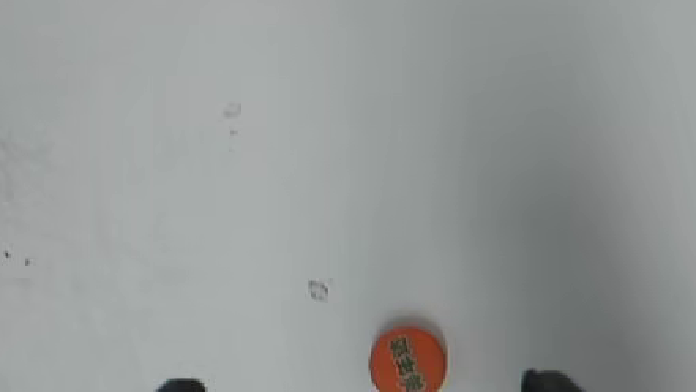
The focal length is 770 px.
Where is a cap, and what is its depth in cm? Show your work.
Pixel: (407, 362)
Endpoints: (370, 362), (447, 362)
Size in pixels = 447 - 370 = 77 px
Physical size ~ 2.8 cm
Distance from the camera = focal length * physical size / size in pixels = 770 * 2.8 / 77 = 28.0 cm
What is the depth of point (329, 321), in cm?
29.5
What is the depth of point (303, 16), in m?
0.31
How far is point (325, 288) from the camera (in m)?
0.30
